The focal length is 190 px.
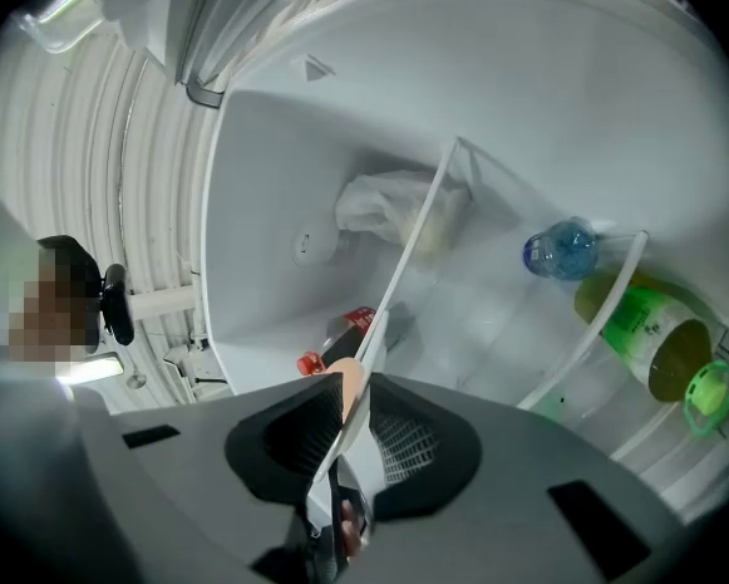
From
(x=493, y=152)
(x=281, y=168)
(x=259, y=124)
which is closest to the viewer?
(x=493, y=152)

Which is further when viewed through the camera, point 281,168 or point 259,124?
point 281,168

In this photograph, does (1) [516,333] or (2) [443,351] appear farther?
(2) [443,351]

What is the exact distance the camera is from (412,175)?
0.272 metres

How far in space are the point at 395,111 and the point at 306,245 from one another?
262mm

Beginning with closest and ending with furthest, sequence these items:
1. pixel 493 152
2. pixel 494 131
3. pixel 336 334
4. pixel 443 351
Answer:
pixel 494 131, pixel 493 152, pixel 336 334, pixel 443 351

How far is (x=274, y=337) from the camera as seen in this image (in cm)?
37.8

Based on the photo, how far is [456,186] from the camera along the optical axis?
0.245 metres

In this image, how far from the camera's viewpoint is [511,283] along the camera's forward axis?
0.358 metres

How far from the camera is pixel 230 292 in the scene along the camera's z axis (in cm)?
28.3

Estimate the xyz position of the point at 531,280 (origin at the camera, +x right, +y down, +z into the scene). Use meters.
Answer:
(0.353, -0.022, 0.330)

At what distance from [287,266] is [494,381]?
0.542 metres

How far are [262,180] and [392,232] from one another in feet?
0.764

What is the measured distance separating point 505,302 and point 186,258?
1.784 metres

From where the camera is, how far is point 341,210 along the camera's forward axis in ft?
1.083

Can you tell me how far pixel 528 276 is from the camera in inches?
13.09

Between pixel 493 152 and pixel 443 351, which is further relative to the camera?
pixel 443 351

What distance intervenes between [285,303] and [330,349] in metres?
0.166

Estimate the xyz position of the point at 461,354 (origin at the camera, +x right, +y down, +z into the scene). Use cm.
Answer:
(24.6, 16.0, 44.6)

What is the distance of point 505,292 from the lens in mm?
369

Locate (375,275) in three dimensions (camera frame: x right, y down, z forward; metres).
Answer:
(0.032, -0.046, 0.534)

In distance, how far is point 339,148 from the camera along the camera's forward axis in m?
0.275

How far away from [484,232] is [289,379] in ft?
1.632
